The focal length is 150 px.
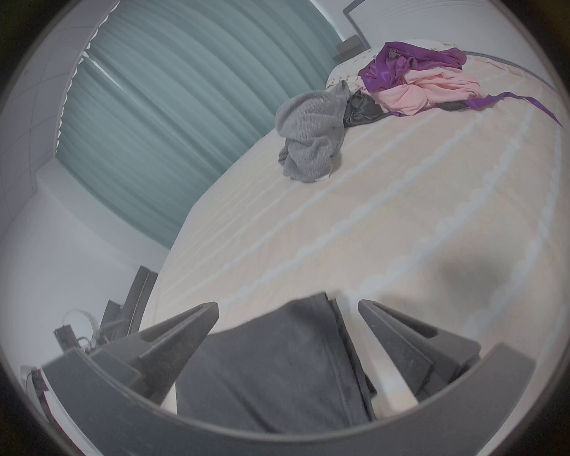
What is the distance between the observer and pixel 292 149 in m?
0.263

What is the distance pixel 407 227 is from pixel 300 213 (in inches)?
5.94

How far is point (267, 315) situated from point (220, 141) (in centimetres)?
152.3

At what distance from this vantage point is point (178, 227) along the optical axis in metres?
1.885

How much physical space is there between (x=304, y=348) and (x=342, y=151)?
306 millimetres

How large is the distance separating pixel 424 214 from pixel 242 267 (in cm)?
26.6

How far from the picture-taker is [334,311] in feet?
0.407

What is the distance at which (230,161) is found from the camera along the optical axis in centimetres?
139.1

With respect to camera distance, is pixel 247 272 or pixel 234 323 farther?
pixel 247 272

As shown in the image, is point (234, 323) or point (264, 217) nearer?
point (234, 323)

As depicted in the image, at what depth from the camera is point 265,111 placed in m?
1.118

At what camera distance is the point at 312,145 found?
0.744 feet

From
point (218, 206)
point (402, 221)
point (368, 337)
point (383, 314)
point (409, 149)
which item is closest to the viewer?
point (383, 314)

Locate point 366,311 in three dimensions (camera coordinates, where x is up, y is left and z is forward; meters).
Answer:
(-0.050, -0.049, 0.080)

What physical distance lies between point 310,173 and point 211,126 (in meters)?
1.390

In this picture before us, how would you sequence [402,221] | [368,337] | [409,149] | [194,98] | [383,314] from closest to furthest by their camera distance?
[383,314]
[368,337]
[402,221]
[409,149]
[194,98]

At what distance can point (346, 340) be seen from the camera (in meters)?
0.104

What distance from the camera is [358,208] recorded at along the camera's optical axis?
174 mm

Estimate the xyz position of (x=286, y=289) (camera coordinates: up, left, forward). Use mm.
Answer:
(-73, -1, 177)

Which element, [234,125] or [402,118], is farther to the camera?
[234,125]

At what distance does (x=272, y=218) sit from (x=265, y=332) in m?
0.189

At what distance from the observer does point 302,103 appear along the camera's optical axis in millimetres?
267

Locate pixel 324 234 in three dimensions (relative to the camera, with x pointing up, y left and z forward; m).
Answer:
(-0.007, -0.049, 0.188)
